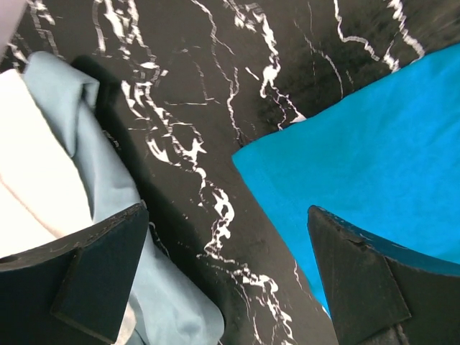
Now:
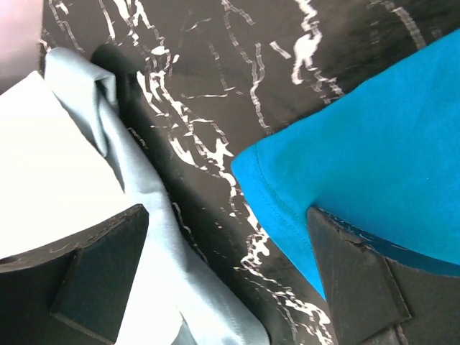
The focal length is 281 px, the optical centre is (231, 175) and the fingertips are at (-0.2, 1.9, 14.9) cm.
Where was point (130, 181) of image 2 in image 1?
[102, 177]
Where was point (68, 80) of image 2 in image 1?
[51, 81]
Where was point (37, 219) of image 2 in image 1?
out of view
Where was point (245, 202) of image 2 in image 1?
[214, 191]
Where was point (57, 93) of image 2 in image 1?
[34, 92]
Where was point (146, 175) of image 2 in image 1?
[120, 171]
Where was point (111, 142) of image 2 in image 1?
[83, 142]
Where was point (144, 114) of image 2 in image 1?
[121, 118]
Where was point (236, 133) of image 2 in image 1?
[212, 133]
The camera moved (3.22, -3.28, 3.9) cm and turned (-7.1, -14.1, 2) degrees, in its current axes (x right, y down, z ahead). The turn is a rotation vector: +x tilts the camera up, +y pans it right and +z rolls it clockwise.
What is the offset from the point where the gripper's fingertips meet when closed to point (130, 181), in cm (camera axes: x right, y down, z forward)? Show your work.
Same point in image 1: (102, 177)
Lens distortion: small
Corrected for the turn = (102, 177) rotated by (7.1, 14.1, -2) degrees = (178, 146)
Parallax in x = 178 - 130 = 48 px
Pixels from centre = 178 - 231 = -53 px
Depth = (focal length * move right - pixels from centre * move ahead) / parallax = (281 * 3.22 - (-53) * 3.9) / 48 = (904.82 - (-206.7)) / 48 = 1111.52 / 48 = 23.2 cm
Right of the camera = (x - centre x) * depth / focal length = (130 - 231) * 23.2 / 281 = -8.3 cm
Down from the camera = (y - centre y) * depth / focal length = (181 - 175) * 23.2 / 281 = 0.5 cm
From the fingertips = (right, down, depth) - fingertips = (-8.3, 0.5, 23.2) - (-0.2, 1.9, 14.9) = (-8.1, -1.4, 8.3) cm
Would the fingertips close on that exact spot? no
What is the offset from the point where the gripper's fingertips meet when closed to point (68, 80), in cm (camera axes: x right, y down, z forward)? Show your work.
Same point in image 1: (51, 81)
Lens distortion: small
Corrected for the turn = (51, 81) rotated by (7.1, 14.1, -2) degrees = (128, 59)
Parallax in x = 128 - 68 = 60 px
Pixels from centre = 128 - 231 = -103 px
Depth = (focal length * move right - pixels from centre * move ahead) / parallax = (281 * 3.22 - (-103) * 3.9) / 60 = (904.82 - (-401.7)) / 60 = 1306.52 / 60 = 21.8 cm
Right of the camera: about -12.8 cm
Down from the camera: about -7.4 cm
From the fingertips = (right, down, depth) - fingertips = (-12.8, -7.4, 21.8) - (-0.2, 1.9, 14.9) = (-12.6, -9.3, 6.9) cm
Would the fingertips close on that exact spot? no
